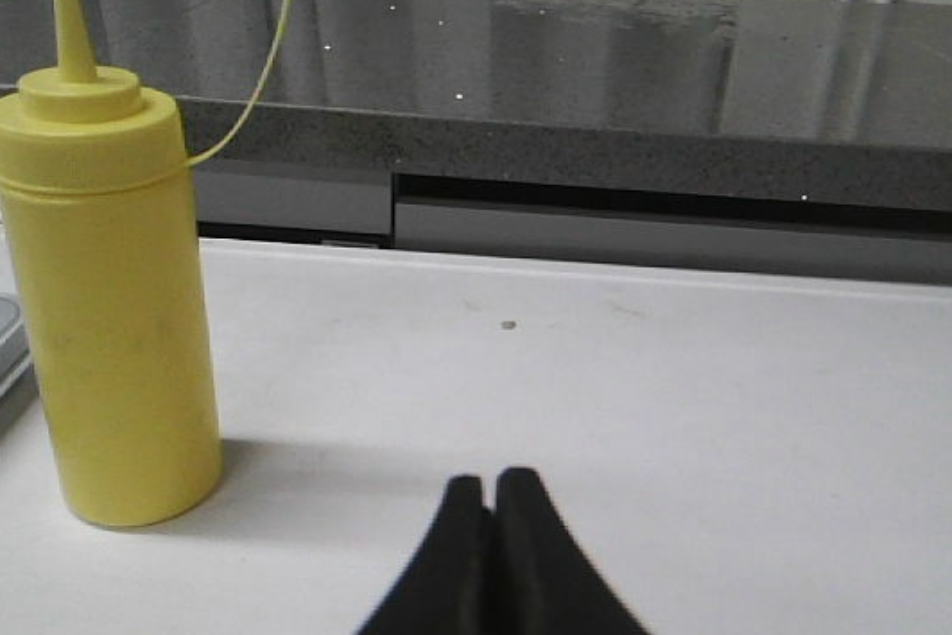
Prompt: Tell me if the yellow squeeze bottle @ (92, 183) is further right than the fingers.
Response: nope

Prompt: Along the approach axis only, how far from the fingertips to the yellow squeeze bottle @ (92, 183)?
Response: 18.2 centimeters

